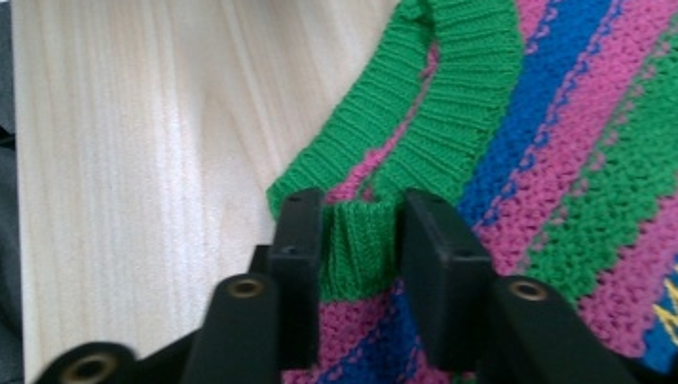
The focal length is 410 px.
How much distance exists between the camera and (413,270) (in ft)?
0.281

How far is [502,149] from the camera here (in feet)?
0.327

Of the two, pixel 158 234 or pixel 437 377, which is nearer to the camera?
pixel 437 377

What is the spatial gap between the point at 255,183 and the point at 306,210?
4.5cm

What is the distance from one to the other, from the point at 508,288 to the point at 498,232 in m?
0.030

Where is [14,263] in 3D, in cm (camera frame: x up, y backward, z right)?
(-4.0, -22.0, -18.1)

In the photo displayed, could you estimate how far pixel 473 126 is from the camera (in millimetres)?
103

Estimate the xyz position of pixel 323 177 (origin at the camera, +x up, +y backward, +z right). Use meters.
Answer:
(0.004, -0.107, -0.004)

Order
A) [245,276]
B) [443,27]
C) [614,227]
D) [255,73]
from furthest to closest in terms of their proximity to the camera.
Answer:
[255,73] > [443,27] > [614,227] > [245,276]

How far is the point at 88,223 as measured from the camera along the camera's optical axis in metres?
0.127

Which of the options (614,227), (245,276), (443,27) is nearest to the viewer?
(245,276)

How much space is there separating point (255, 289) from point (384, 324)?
38 mm

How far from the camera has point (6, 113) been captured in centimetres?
89.9

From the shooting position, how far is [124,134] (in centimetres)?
13.6

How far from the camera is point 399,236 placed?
0.095m

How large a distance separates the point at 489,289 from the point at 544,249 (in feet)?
0.103

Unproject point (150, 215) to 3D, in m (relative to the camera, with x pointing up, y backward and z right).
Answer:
(-0.007, -0.127, -0.059)

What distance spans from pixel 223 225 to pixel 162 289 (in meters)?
0.026

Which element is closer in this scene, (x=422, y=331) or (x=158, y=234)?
(x=422, y=331)

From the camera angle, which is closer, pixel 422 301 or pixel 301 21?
pixel 422 301

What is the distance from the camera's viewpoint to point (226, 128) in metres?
0.135

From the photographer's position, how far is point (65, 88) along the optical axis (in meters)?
0.143
